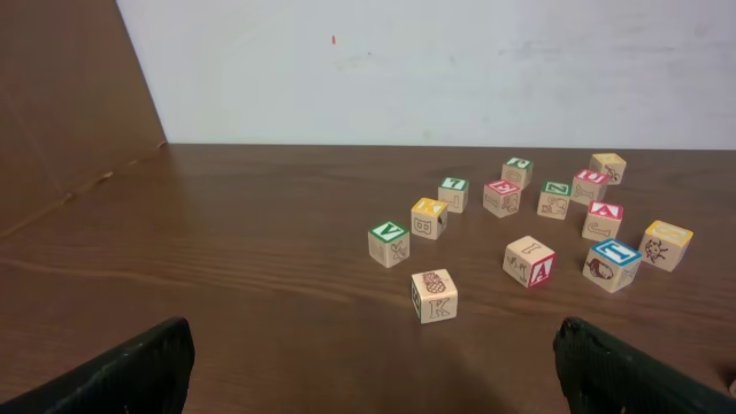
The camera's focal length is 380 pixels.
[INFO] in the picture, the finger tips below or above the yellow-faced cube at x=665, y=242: below
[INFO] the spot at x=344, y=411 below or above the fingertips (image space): below
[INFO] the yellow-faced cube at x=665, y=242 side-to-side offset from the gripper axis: 26.1cm right
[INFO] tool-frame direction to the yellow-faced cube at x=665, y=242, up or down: down
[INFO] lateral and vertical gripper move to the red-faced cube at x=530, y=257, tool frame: 13.8cm right; 10.7cm down
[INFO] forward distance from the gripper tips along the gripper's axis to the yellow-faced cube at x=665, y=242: 21.1cm
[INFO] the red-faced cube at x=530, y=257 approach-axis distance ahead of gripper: 19.8cm
